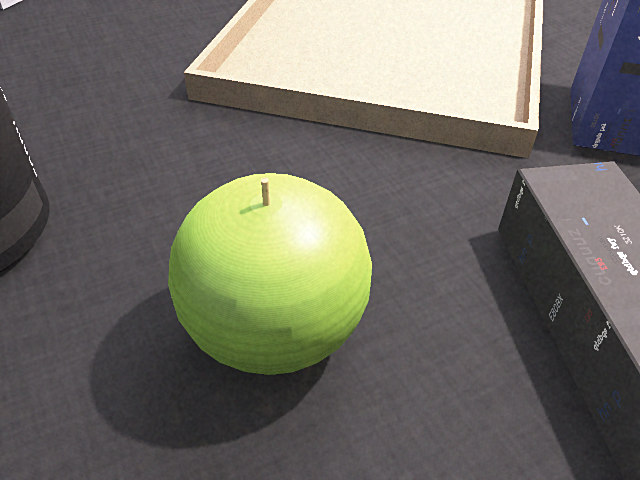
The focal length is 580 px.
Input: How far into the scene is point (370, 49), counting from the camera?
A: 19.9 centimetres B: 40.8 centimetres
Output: B
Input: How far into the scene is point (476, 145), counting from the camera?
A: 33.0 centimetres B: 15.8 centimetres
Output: A
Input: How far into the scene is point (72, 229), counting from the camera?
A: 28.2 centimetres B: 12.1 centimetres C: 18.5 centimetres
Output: A
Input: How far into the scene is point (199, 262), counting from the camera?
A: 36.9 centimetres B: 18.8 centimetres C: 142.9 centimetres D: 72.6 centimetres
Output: B
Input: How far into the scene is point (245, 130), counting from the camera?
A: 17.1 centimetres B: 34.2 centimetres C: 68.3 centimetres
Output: B
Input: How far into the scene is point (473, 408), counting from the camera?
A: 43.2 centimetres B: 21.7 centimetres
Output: B
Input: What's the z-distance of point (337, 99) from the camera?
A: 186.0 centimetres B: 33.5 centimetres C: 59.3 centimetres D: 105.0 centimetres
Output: B
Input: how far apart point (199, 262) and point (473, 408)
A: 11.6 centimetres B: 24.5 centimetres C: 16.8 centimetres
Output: A
